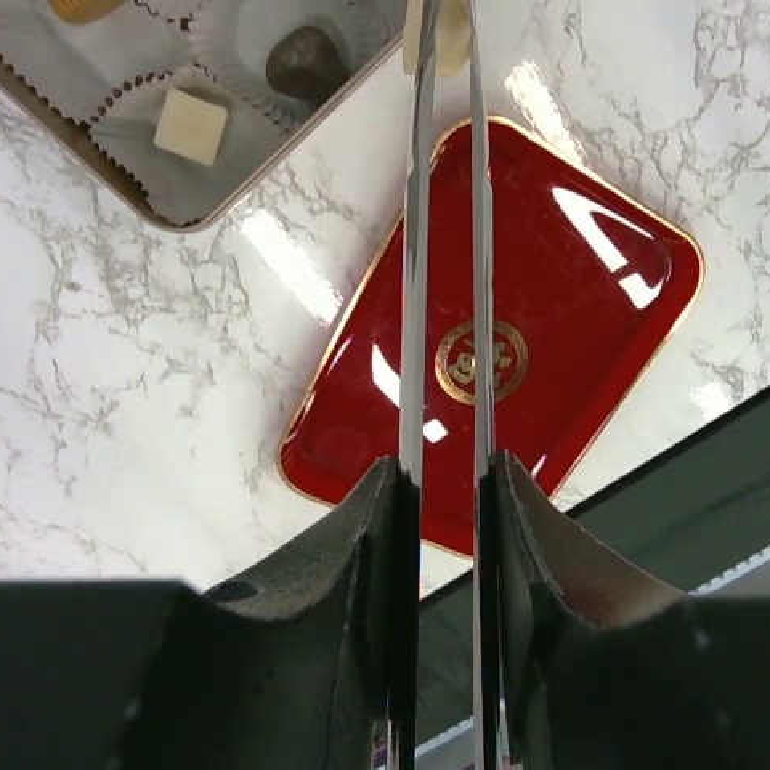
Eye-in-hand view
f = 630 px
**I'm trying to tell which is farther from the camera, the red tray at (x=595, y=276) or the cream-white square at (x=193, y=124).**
The red tray.

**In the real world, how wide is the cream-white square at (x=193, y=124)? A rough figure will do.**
~1 inch.

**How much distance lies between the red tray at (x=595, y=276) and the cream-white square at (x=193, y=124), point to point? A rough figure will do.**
~9 inches.

